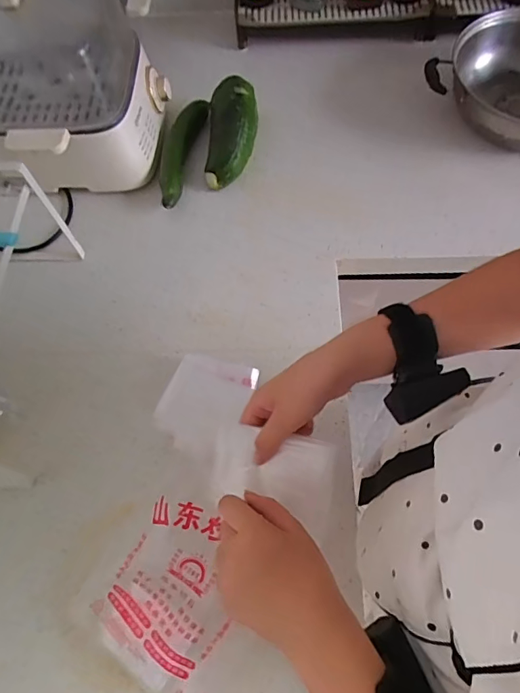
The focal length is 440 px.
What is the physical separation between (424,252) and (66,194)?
1.775ft

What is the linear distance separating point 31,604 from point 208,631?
0.21 metres

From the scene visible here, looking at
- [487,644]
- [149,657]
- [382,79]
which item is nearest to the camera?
[487,644]

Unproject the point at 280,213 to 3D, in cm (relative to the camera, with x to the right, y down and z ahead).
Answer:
(3.1, -19.8, 66.2)

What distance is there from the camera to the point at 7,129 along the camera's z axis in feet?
1.96

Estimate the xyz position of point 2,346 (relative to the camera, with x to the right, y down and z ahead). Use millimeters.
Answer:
(-340, 0, 585)

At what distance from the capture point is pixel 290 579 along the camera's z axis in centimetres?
31.8

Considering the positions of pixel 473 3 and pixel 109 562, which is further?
pixel 473 3

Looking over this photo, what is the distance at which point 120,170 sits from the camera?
0.65 meters

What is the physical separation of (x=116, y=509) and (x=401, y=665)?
1.072ft

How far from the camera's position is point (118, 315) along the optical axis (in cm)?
61.2

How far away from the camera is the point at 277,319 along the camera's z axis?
0.60m

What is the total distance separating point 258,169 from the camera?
690 mm

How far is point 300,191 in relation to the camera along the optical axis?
2.235ft

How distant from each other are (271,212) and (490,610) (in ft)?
1.84

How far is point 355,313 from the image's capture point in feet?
4.16

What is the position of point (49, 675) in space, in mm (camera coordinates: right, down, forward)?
(-212, 333, 449)

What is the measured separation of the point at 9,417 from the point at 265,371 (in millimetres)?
317

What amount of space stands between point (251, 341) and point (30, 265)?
13.51 inches

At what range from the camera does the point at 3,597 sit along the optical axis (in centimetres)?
47.9

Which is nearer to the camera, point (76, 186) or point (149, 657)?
point (149, 657)

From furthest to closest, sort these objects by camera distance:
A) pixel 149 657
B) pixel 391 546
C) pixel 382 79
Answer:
pixel 382 79 > pixel 149 657 > pixel 391 546

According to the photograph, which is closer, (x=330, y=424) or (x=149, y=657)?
(x=149, y=657)
